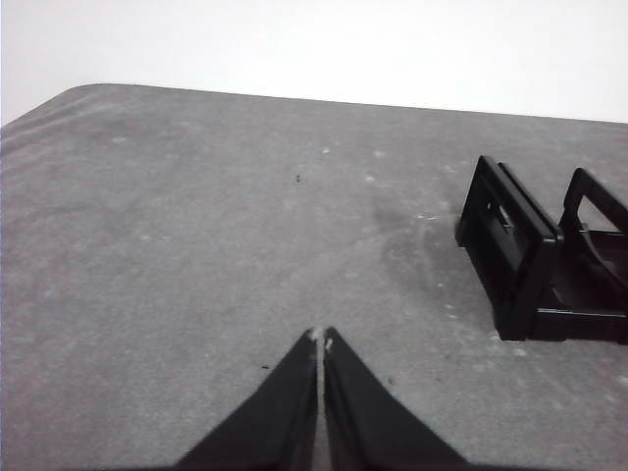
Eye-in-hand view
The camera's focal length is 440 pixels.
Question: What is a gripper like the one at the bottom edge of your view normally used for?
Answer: It is normally used for grasping, holding and releasing objects.

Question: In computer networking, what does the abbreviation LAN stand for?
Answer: Local area network

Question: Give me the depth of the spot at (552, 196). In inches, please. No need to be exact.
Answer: 19 inches

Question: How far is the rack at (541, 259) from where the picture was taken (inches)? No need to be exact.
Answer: 10 inches

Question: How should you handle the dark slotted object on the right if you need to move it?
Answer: Grip it firmly by one of its upright parts and lift it slowly, keeping it level.

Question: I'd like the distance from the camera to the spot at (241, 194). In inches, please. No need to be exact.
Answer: 17 inches

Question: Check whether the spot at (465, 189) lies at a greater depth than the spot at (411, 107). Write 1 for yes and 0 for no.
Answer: 0

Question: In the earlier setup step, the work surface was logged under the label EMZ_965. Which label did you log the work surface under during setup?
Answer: The work surface was logged under the label EMZ_965.

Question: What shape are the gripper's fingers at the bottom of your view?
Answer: Tapered, narrowing to a point

